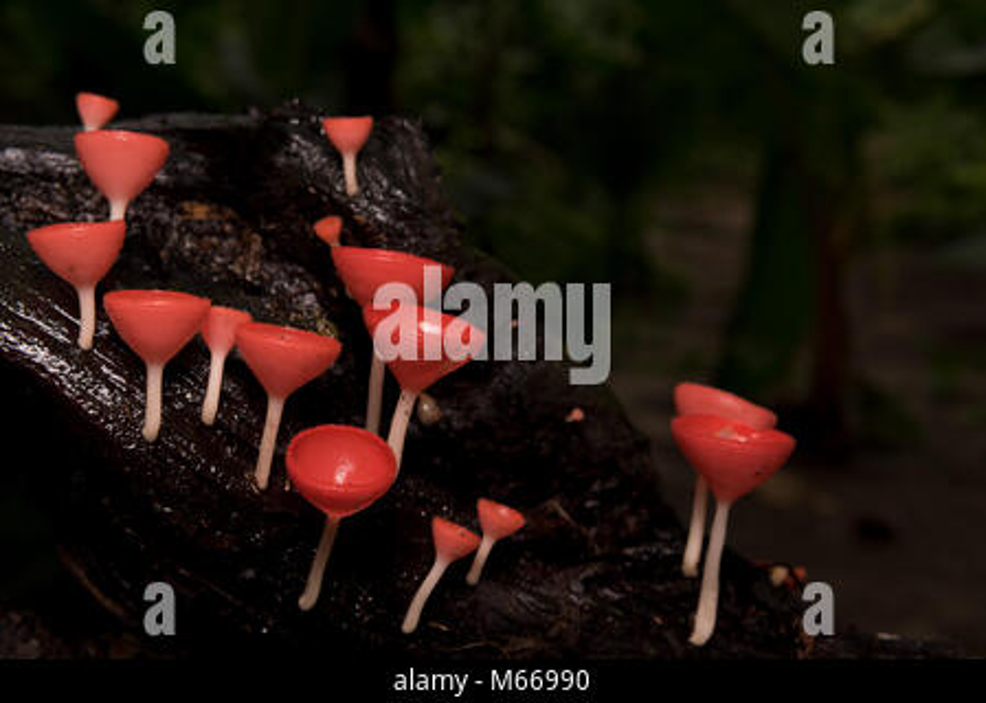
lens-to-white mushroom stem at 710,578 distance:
216 millimeters
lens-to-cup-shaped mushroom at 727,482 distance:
205 millimeters
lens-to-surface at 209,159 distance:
247 millimeters
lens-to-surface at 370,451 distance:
193 millimeters
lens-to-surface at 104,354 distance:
210 millimeters
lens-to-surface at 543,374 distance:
242 millimeters
